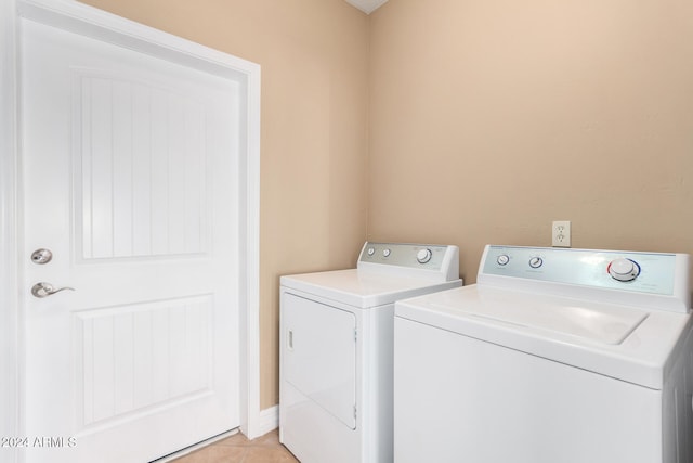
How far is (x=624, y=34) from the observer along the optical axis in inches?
47.8

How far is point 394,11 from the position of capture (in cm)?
205

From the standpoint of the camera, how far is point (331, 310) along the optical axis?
4.37 ft

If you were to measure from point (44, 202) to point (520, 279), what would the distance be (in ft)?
6.23

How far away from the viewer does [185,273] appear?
159cm

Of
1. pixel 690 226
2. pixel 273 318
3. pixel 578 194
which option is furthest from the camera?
pixel 273 318

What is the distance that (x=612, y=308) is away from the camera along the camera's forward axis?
1.03m

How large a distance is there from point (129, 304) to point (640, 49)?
2280 mm

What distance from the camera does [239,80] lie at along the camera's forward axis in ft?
5.58

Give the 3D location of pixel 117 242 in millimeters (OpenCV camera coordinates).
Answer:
(-992, 47, 1400)

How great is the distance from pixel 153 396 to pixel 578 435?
1642 millimetres

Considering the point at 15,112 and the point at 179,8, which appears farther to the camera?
the point at 179,8

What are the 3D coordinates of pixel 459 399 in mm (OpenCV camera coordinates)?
(321, 476, 916)

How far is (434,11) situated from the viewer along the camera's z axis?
1827mm

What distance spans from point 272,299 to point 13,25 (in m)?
1.46

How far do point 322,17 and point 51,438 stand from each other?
8.01ft

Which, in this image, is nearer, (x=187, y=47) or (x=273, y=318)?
(x=187, y=47)

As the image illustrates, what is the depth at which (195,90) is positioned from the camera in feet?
5.26

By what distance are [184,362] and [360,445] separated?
0.94 meters

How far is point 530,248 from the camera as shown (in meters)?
1.34

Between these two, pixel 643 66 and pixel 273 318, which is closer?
pixel 643 66

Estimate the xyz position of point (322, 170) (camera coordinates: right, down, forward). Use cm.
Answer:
(-15, -37, 198)

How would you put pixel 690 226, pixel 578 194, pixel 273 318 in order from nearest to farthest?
1. pixel 690 226
2. pixel 578 194
3. pixel 273 318
